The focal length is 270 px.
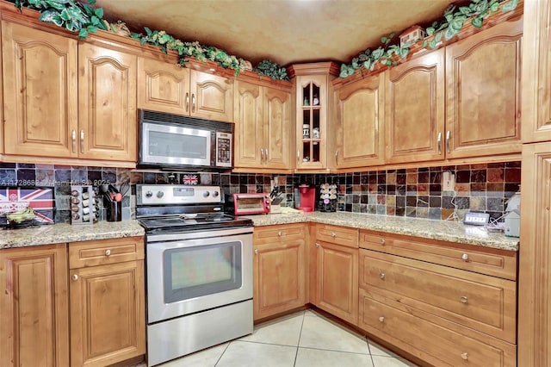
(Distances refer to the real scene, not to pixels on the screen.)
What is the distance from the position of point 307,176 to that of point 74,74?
2.23 metres

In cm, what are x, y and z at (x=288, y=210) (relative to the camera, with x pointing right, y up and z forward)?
(13, -27, 272)

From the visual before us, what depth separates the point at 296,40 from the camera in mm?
2227

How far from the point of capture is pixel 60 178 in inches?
77.1

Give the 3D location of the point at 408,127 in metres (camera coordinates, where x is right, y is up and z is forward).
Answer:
(1.01, 0.42, 2.06)

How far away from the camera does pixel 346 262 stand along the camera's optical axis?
2.17m

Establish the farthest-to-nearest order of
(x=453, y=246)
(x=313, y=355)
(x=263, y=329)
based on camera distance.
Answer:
1. (x=263, y=329)
2. (x=313, y=355)
3. (x=453, y=246)

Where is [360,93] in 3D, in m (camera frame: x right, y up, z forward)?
(0.75, 0.80, 2.41)

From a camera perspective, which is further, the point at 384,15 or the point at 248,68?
the point at 248,68

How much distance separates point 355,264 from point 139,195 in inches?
70.1

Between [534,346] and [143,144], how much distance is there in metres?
2.49

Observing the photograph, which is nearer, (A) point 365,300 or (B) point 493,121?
(B) point 493,121

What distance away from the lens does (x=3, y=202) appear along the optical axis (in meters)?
1.75

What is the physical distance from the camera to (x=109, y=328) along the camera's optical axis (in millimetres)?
1646

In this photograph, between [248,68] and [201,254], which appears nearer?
[201,254]

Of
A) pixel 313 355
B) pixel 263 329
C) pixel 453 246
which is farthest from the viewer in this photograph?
pixel 263 329

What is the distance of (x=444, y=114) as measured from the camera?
1840 millimetres

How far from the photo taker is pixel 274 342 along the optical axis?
6.68 feet

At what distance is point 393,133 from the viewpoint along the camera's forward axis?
2.17m

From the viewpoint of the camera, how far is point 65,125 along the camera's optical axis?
173cm

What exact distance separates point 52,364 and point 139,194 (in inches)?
45.1

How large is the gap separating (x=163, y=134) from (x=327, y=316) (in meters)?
2.05

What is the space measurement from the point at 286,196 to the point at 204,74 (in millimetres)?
1487
